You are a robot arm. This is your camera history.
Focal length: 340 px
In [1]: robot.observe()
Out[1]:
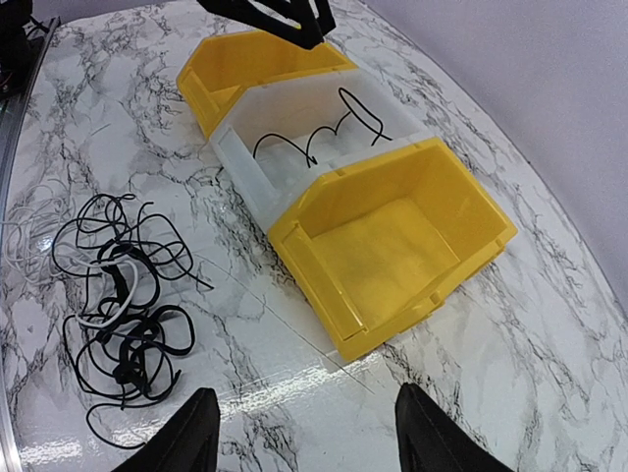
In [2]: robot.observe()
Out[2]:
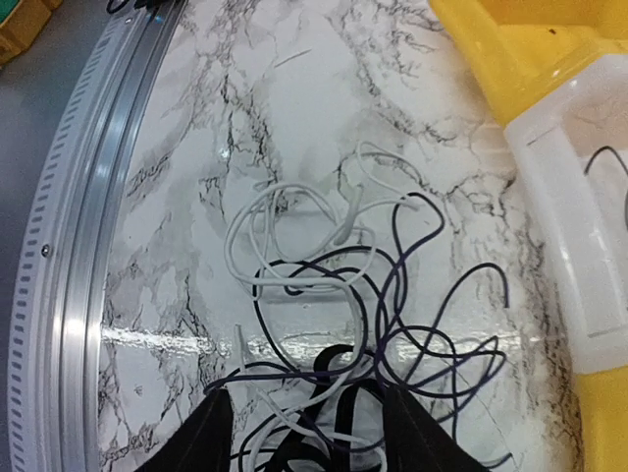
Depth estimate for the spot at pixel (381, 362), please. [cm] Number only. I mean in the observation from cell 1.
25.8

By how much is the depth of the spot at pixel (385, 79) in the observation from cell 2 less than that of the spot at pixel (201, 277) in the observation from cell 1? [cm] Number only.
7.1

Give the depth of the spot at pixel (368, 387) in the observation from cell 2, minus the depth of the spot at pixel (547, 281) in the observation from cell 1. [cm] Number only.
-19.3

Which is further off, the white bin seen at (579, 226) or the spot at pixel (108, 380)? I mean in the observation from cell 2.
spot at pixel (108, 380)

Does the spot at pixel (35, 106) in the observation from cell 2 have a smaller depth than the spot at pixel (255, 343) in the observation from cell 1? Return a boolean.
False

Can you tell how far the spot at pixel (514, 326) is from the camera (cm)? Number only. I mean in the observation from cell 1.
29.6

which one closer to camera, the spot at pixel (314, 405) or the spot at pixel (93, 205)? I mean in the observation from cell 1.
spot at pixel (314, 405)

